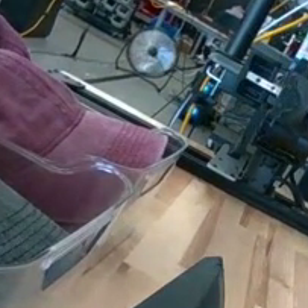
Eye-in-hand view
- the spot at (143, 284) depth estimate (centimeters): 37.1
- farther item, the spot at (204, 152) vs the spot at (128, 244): spot at (204, 152)
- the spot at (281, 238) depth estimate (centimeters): 52.2
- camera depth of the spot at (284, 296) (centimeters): 42.2
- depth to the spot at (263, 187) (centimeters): 62.4
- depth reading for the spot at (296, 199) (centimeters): 62.8
